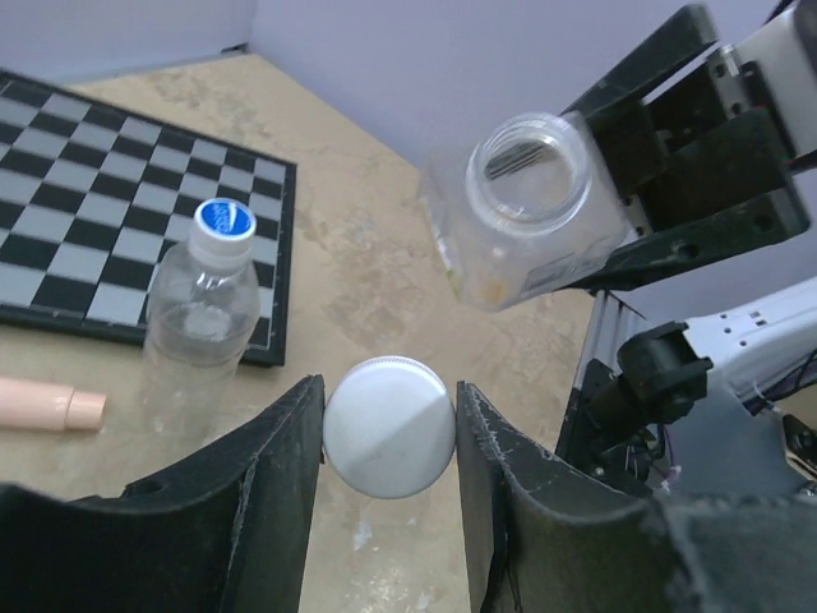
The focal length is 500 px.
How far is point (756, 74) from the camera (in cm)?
22.7
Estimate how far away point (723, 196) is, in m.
0.24
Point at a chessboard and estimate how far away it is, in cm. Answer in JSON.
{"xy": [104, 181], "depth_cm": 47.7}
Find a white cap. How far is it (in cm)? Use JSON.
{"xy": [222, 230], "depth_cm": 24.4}
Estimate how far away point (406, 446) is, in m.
0.14
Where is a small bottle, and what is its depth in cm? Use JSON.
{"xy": [202, 300], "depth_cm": 26.6}
